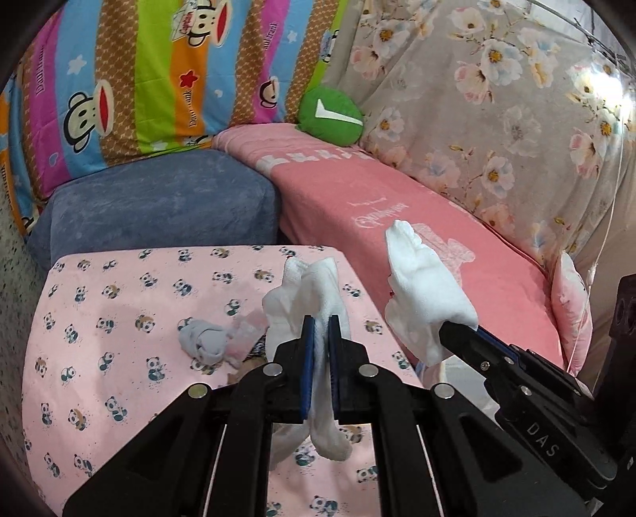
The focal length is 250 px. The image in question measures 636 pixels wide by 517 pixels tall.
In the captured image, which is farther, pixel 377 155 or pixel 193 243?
pixel 377 155

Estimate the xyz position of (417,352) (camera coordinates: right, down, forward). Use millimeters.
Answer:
(59, 57, 138)

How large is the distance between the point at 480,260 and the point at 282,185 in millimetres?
669

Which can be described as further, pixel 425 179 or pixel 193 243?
pixel 425 179

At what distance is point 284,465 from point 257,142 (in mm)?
940

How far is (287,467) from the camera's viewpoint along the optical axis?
8.33 inches

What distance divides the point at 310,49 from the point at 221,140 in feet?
1.934

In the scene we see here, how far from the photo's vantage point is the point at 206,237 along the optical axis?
0.608 m

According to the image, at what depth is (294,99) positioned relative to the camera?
3.271 feet

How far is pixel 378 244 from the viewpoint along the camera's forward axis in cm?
56.6

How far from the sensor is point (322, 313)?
0.121 meters

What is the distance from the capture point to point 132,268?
1.127ft

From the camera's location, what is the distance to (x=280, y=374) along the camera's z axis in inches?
2.97

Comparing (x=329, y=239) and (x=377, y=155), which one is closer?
(x=329, y=239)

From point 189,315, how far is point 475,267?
0.717m

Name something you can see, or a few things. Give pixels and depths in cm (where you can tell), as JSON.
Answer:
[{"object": "panda sheet", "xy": [111, 318]}, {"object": "white cloth", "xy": [308, 294], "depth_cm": 14.3}]

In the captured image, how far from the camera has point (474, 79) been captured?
662mm

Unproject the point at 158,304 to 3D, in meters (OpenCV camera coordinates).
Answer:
(-0.260, 0.069, 0.316)
